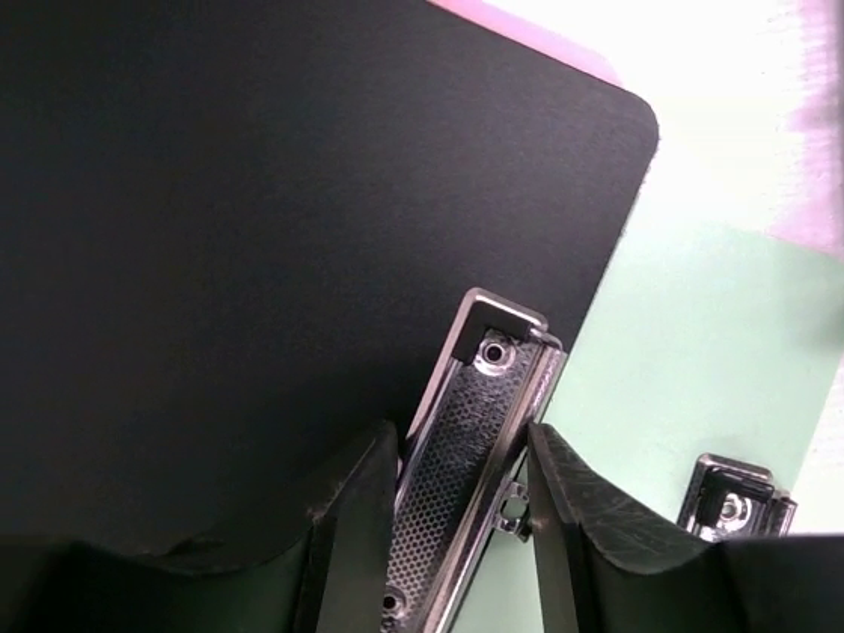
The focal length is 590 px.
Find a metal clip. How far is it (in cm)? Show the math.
Pixel: (734, 501)
Endpoints: (689, 490), (789, 521)
Apparent size = √((789 − 689)² + (521 − 490)²) = 105 px
Real size ≈ 2.8 cm
Depth = focal length × real size / apparent size = 590 × 2.8 / 105 = 15.7 cm
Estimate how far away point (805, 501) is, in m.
0.166
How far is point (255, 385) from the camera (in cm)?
15.0
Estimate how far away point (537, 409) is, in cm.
13.7
